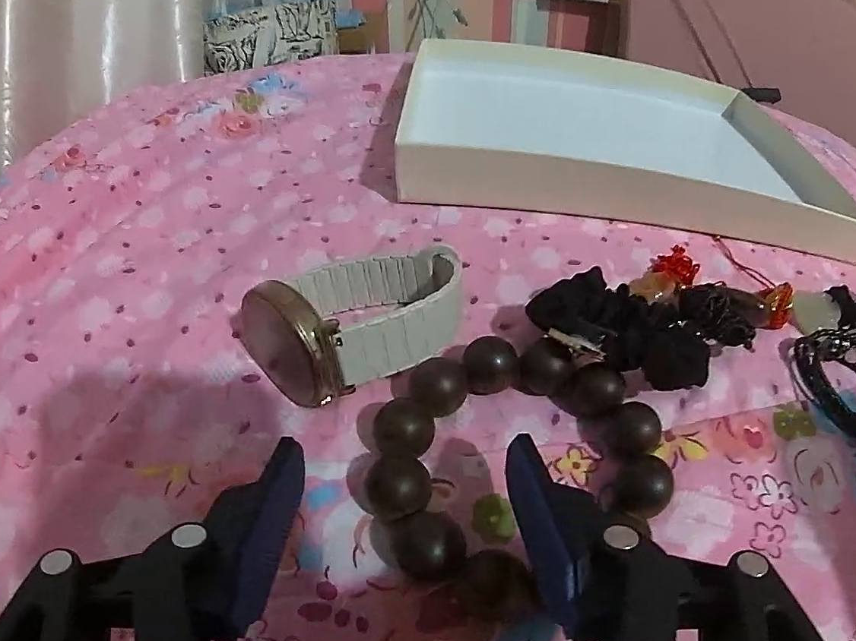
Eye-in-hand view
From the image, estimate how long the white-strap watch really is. Lengthwise, the white-strap watch comes in at around 7.6 cm.
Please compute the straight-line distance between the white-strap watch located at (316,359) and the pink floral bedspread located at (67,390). In the real scene, the white-strap watch located at (316,359) and the pink floral bedspread located at (67,390) are separated by 11.0 cm, point to point.
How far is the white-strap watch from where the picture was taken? As far as I can tell, the white-strap watch is 13.4 cm from the camera.
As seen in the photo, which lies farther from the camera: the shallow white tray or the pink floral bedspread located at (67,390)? As for the shallow white tray and the pink floral bedspread located at (67,390), the farther away is the shallow white tray.
